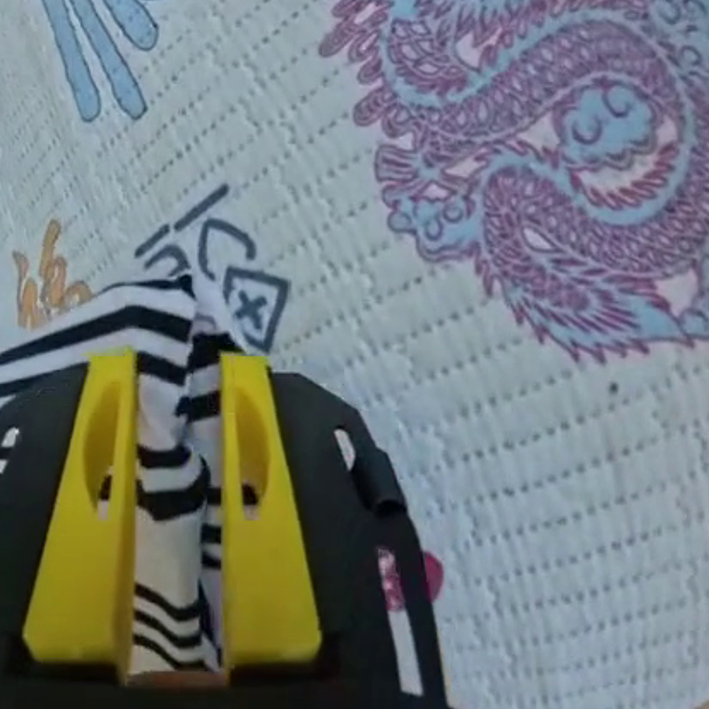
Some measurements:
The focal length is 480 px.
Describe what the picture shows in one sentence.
A gripper holds a piece of striped black-and-white fabric over a pale quilted surface printed with a dragon and other colourful designs.
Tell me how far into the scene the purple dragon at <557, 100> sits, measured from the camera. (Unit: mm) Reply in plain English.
The estimated depth of the purple dragon at <557, 100> from the camera is 110 millimeters.
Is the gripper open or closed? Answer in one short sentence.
The gripper is closed on the striped fabric.
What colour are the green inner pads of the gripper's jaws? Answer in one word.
Yellow
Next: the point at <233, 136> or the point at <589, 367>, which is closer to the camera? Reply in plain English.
Looking at the point at <233, 136> and the point at <589, 367>, the camera sits closer to the point at <589, 367>.
